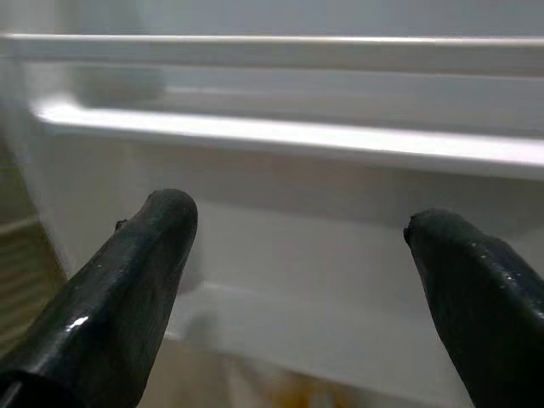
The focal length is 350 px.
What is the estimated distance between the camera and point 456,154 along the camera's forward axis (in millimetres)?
143

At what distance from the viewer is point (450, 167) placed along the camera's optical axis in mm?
147

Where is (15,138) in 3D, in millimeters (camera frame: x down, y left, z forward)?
(-40, 163, 214)

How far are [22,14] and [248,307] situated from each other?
0.913 feet

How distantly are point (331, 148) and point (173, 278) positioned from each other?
99 millimetres

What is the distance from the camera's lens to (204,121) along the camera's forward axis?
179mm

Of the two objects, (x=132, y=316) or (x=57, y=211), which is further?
(x=57, y=211)

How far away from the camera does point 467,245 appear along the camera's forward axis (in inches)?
2.93

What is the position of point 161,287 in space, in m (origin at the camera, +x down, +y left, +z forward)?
(0.019, 0.025, 0.076)

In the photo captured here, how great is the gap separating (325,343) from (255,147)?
0.202 meters

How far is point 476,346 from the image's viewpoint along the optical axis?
0.071m

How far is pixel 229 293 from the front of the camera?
33.8 cm

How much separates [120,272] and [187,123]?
132 mm

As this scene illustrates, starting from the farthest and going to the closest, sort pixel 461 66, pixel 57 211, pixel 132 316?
pixel 57 211
pixel 461 66
pixel 132 316

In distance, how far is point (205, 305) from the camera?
329mm

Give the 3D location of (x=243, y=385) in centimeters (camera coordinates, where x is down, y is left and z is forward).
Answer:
(25.3, 3.8, 46.2)

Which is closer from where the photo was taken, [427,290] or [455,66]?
[427,290]

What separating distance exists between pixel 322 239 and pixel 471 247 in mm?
202

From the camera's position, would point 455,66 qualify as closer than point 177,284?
No

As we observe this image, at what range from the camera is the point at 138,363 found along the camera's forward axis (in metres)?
0.067

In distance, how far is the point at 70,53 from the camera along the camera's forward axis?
185 millimetres

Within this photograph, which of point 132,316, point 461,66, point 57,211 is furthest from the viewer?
point 57,211
